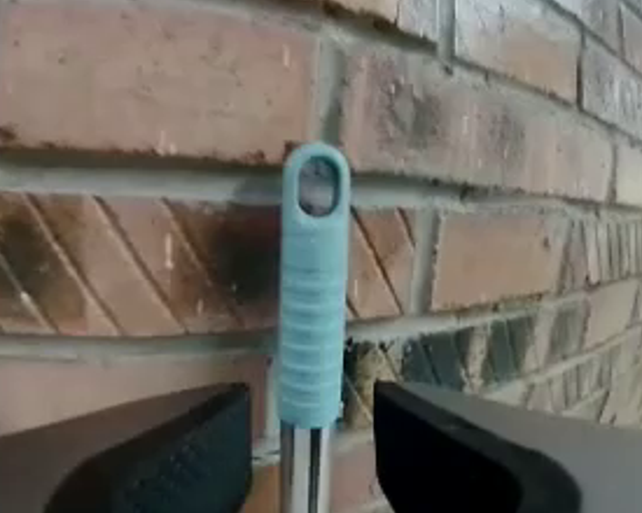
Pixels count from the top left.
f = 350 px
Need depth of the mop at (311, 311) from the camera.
12.0 centimeters
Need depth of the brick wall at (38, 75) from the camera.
8.3 centimeters
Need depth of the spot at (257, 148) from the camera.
11.7 centimeters
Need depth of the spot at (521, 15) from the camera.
14.8 centimeters
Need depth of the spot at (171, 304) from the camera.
12.1 centimeters
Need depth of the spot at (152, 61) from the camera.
9.6 centimeters
